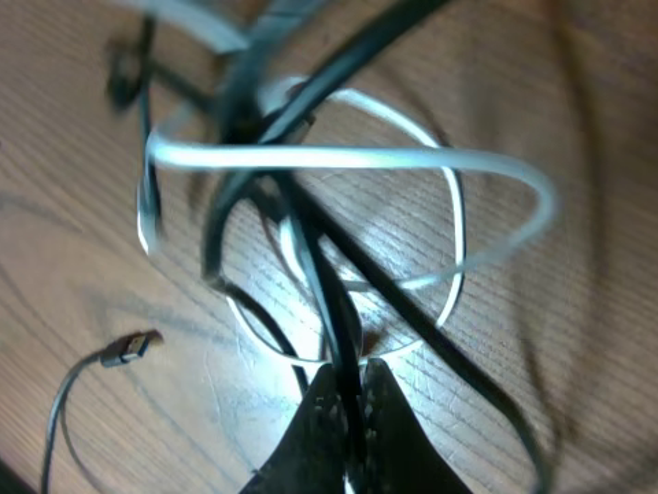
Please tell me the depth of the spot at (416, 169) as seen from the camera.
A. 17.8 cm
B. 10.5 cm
A
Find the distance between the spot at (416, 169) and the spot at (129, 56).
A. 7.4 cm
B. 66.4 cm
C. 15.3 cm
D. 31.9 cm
C
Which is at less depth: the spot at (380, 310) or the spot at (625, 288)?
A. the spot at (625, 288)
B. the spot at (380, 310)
A
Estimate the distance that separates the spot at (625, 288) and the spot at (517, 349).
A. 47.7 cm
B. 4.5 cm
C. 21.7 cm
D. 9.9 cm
B
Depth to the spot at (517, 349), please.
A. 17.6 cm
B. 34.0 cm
A
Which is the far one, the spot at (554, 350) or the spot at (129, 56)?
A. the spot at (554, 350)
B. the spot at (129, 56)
B
